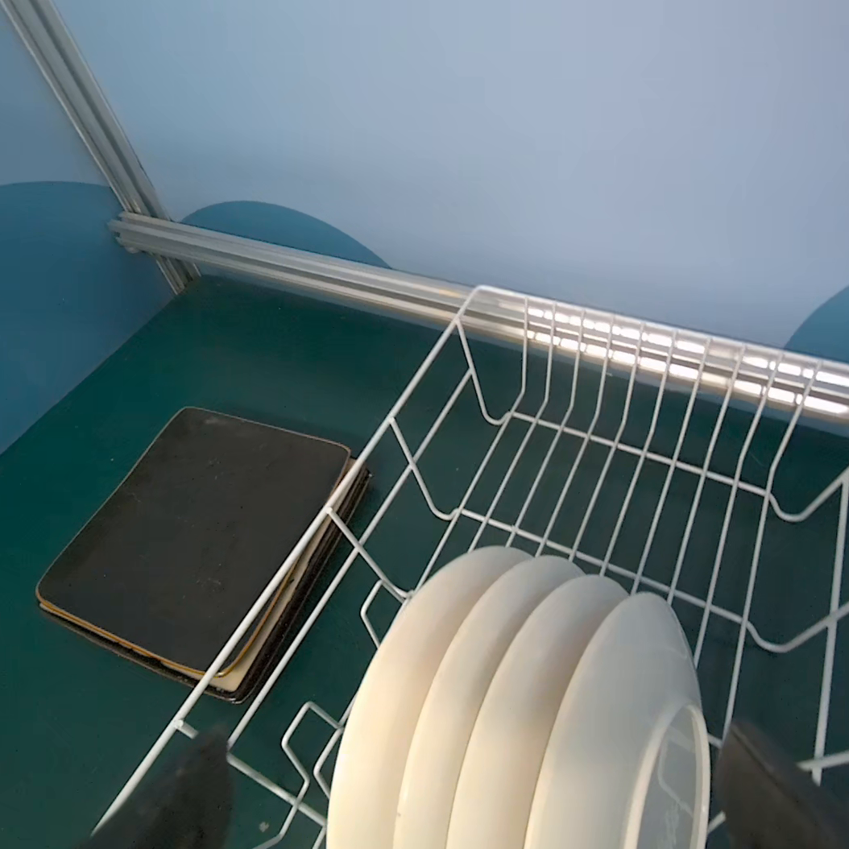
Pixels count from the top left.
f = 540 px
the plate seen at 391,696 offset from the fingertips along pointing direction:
9.7 centimeters.
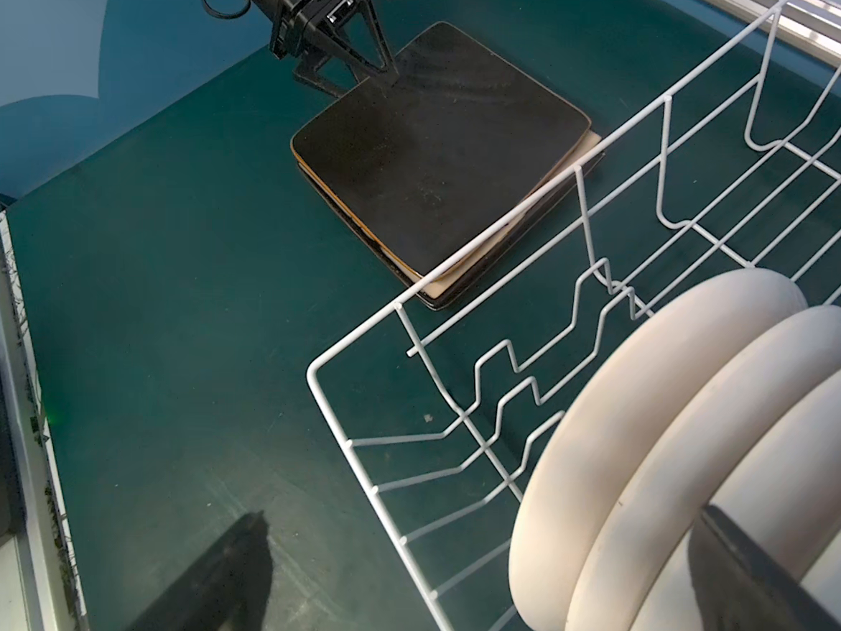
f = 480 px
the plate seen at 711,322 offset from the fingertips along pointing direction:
8.9 centimeters.
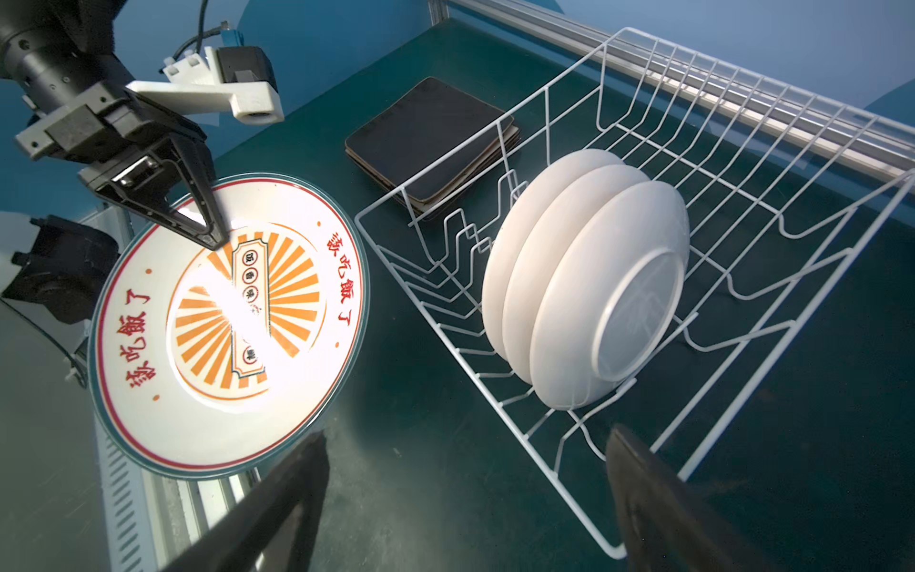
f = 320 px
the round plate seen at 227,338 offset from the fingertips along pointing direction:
12.8 centimeters.
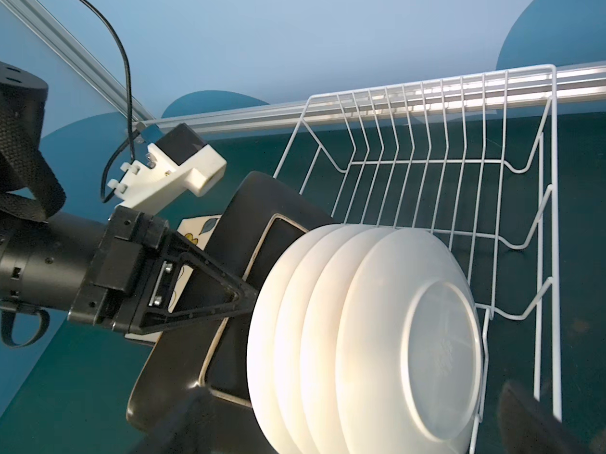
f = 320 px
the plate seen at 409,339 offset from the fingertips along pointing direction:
11.2 centimeters.
